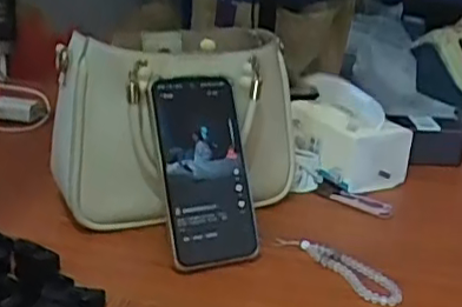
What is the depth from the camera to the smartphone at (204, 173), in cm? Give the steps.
Opposite edges: (189, 76), (218, 265)
Actual size across the line of sight: about 17.4 cm
Size in pixels = sqrt((218 - 189)^2 + (265 - 76)^2) = 191 px
Focal length: about 660 px
Depth = focal length * actual size / size in pixels = 660 * 17.4 / 191 = 60.1 cm
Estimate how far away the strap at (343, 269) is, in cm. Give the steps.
Opposite edges: (275, 240), (401, 301)
Actual size across the line of sight: about 12.7 cm
Size in pixels = sqrt((401 - 275)^2 + (301 - 240)^2) = 140 px
Depth = focal length * actual size / size in pixels = 660 * 12.7 / 140 = 59.9 cm
